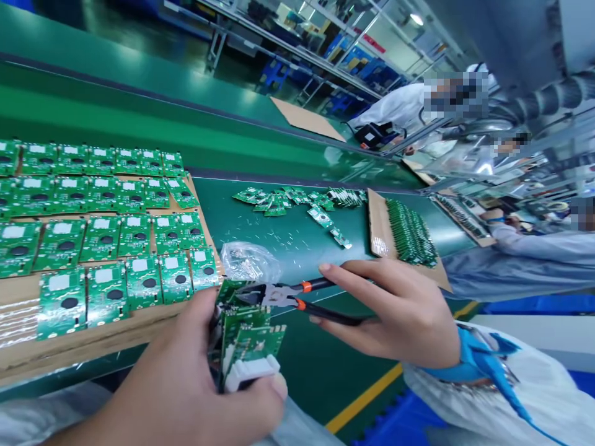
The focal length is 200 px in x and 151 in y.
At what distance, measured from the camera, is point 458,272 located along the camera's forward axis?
6.709ft

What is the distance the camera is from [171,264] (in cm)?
19.2

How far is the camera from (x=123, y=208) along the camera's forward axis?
19.1 centimetres

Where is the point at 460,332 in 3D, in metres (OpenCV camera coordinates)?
(0.122, 0.115, 0.199)

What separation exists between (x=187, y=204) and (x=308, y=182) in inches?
16.94

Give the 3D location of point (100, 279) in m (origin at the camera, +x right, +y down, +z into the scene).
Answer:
(-0.187, 0.074, 0.143)

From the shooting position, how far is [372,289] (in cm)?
16.7

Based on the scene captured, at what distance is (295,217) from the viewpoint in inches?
18.64

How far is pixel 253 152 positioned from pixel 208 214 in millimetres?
574

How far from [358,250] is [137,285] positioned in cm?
51.0

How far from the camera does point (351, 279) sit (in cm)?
17.0

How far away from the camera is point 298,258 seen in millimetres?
408

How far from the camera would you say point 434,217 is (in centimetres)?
133.2

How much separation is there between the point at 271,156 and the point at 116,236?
83.6cm

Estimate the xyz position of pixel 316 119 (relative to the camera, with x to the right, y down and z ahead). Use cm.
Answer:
(8.2, -66.9, 103.1)

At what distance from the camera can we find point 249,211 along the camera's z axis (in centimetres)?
39.4

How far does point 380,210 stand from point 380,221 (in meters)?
0.07
